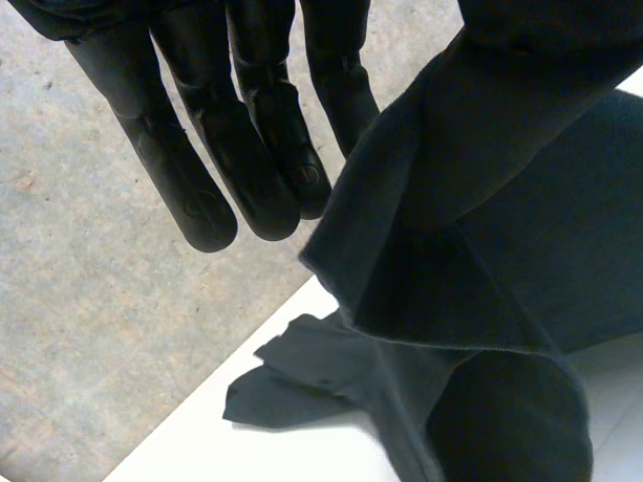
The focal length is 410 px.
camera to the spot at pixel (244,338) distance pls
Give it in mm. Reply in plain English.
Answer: 721 mm, roughly.
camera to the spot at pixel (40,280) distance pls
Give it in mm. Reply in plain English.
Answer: 594 mm, roughly.
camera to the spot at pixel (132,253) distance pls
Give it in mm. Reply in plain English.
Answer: 638 mm, roughly.
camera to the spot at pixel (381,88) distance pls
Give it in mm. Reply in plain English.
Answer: 774 mm, roughly.
